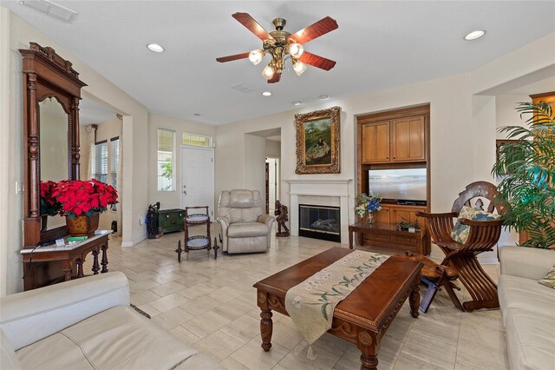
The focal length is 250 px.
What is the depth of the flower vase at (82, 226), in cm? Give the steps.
Edge pixels: (66, 227), (98, 224)
Real span ≈ 29.5 cm
Apparent span = √((98 - 66)² + (227 - 224)²) = 32 px
Depth = focal length × real span / apparent span = 250 × 29.5 / 32 = 230.5 cm
